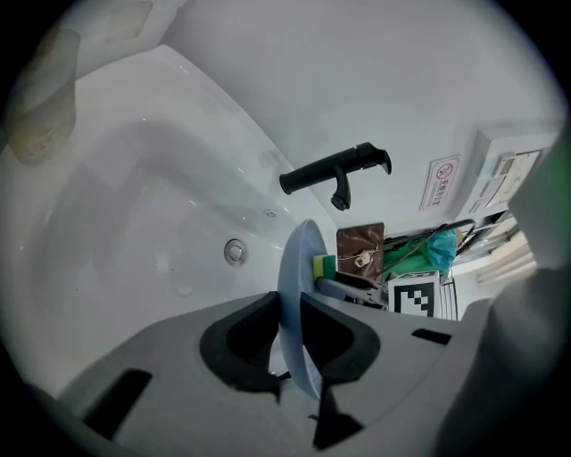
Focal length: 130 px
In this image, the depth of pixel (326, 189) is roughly 40.0 centimetres.
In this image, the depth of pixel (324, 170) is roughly 22.1 centimetres.
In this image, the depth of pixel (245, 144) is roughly 20.1 centimetres.
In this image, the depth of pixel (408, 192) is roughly 35.6 centimetres.
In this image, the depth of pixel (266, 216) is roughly 28.5 centimetres.
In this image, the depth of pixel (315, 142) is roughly 27.2 centimetres.
